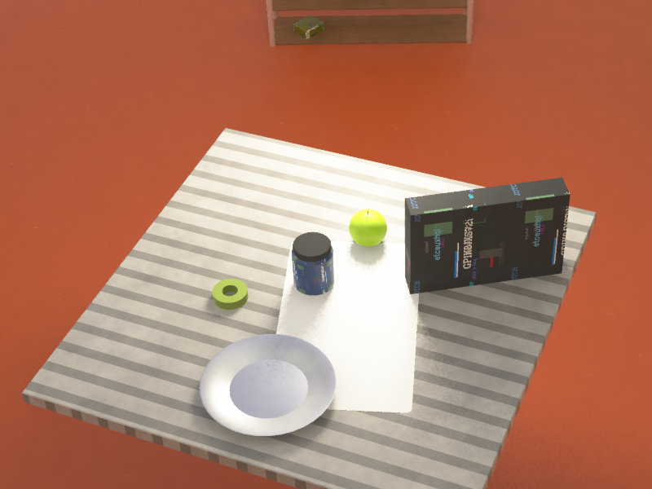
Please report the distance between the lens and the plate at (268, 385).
253 cm
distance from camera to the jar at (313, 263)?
265 cm
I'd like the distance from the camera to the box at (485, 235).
263 cm
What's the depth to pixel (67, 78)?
457 cm
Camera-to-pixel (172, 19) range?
483 cm
